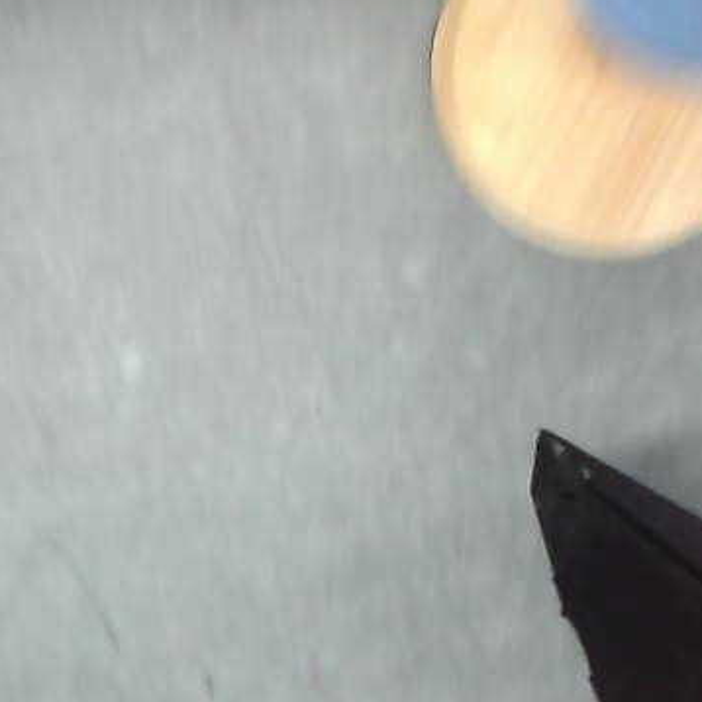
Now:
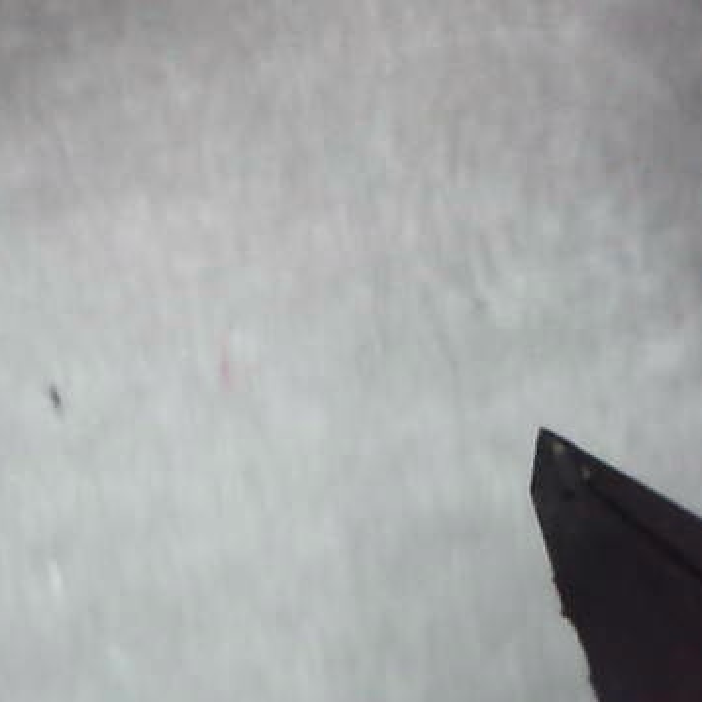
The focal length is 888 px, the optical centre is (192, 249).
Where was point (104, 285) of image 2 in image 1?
[246, 623]
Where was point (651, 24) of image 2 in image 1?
hidden
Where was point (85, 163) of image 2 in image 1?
[240, 548]
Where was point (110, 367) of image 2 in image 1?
[247, 676]
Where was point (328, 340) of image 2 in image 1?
[381, 666]
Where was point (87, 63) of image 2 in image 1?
[245, 491]
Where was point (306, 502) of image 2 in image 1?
out of view
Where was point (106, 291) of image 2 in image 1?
[247, 627]
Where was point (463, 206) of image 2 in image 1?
[465, 584]
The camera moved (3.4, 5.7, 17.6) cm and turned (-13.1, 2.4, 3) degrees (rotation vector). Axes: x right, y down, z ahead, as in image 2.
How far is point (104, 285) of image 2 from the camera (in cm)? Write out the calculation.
In image 1: (246, 623)
Lens distortion: small
Corrected for the turn = (246, 623) rotated by (13.1, -2.4, -3) degrees = (219, 399)
Parallax in x = 219 - 104 = 115 px
Pixels from centre = 219 - 192 = 27 px
Depth = (focal length * move right - pixels from centre * move ahead) / parallax = (888 * 3.4 - 27 * 17.6) / 115 = (3019.2 - 475.2) / 115 = 2544 / 115 = 22.1 cm
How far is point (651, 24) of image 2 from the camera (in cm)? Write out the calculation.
In image 1: hidden, so can't triangulate
Depth ~ 22.9 cm
